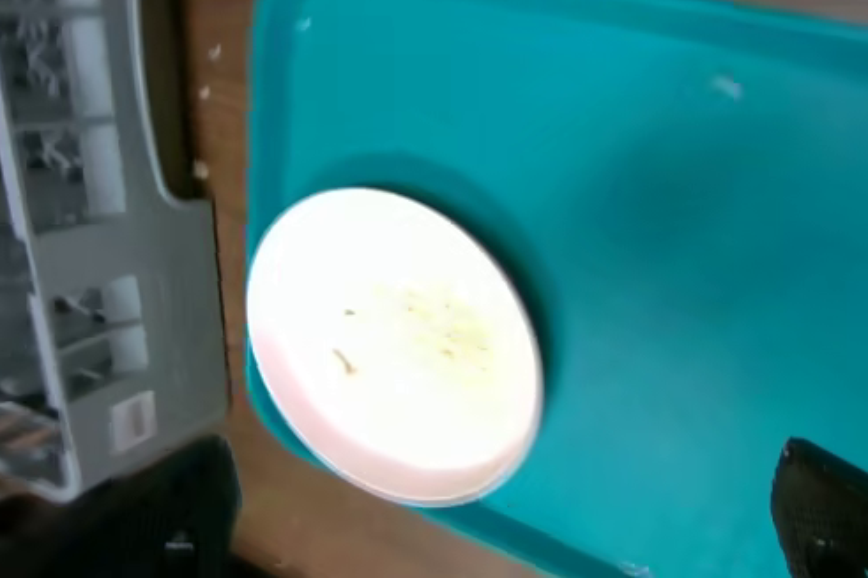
(1) how far left-right is the grey dish rack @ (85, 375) relative to the hand
(Unit: millimetres)
Solution: left: 233 mm
(2) Tool tip moves 400 mm along its heading. Still short of the grey dish rack afterwards? (yes/no)
Solution: no
